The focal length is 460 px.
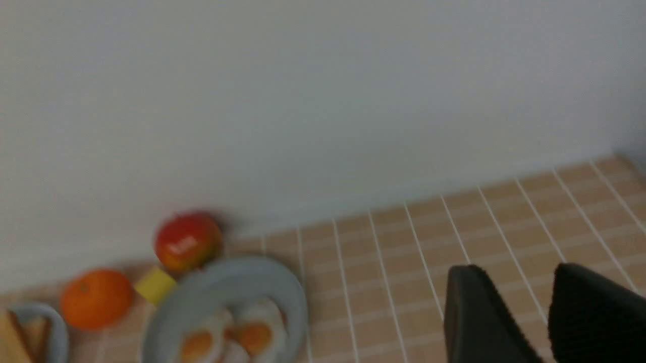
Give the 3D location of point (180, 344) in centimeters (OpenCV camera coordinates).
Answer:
(-17.6, 19.0, 55.5)

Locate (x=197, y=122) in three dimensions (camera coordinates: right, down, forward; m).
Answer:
(-0.149, -0.075, 0.532)

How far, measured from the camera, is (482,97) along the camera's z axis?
562 mm

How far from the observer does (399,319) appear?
545 millimetres

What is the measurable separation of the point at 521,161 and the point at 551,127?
0.059 meters

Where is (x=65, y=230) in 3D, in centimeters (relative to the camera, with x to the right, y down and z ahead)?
(-35.4, 5.8, 62.6)

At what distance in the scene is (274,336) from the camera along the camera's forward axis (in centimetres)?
53.3

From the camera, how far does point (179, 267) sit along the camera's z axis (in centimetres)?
60.4

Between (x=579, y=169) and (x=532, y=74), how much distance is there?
0.200m

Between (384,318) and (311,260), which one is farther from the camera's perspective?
(311,260)

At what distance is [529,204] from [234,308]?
42.1 cm

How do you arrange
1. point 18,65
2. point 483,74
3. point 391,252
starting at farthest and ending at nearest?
point 391,252 → point 483,74 → point 18,65

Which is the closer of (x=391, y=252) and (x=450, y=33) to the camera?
(x=450, y=33)

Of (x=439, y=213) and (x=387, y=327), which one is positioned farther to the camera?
(x=439, y=213)

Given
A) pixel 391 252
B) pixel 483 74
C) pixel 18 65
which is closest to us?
pixel 18 65

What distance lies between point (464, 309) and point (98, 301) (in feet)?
1.946

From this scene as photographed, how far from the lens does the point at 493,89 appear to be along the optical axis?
0.557 metres

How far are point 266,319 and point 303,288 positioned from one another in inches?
2.59

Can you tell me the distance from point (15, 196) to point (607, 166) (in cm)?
79.7

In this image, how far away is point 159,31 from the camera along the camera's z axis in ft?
1.508

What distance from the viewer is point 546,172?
26.47 inches

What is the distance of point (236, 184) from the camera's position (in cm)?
60.6

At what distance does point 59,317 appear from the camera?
619mm
